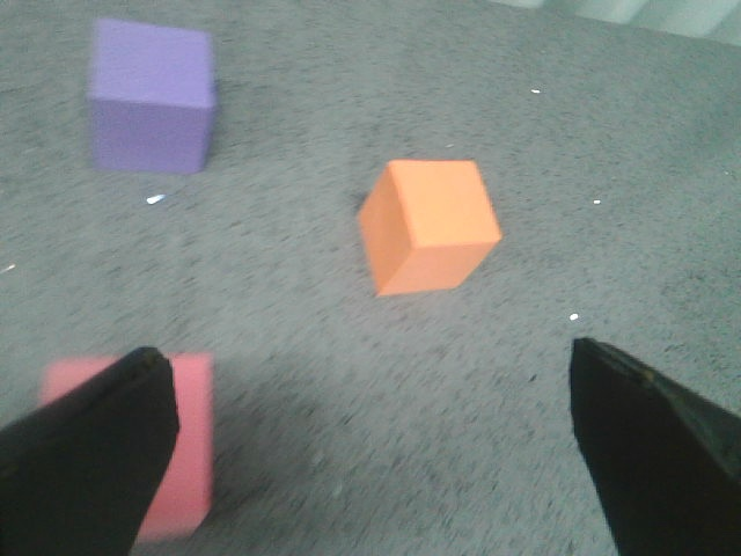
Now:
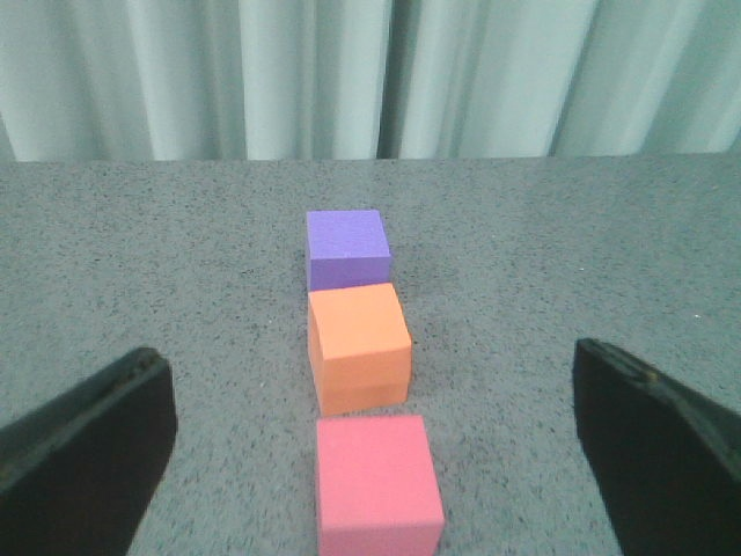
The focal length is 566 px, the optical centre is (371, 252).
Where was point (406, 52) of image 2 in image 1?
out of view
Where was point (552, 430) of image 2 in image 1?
[380, 340]
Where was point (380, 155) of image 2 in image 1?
out of view
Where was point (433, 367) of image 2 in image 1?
[255, 256]
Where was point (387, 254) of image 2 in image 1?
[207, 103]
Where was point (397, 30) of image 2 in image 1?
out of view
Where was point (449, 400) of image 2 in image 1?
[268, 299]
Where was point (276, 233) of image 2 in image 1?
[61, 37]
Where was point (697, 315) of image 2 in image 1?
[554, 215]
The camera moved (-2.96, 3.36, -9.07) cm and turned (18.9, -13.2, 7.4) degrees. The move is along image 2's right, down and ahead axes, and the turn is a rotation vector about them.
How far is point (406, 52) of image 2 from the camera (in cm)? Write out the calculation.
In image 1: out of view, so can't triangulate
Depth by eye ≈ 59.6 cm
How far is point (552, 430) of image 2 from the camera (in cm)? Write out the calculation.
In image 1: (380, 340)
Lens distortion: small
With the camera's turn undone = (380, 340) rotated by (-18.9, 13.2, -7.4) degrees = (550, 546)
Shift in y = 546 − 430 = 116 px
Pixels from centre = 546 − 252 = 294 px
Depth = (focal length × move down − pixels from centre × move ahead) / shift = (566 × 3.36 − 294 × (-9.07)) / 116 = (1901.76 − (-2666.58)) / 116 = 4568.34 / 116 = 39.4 cm
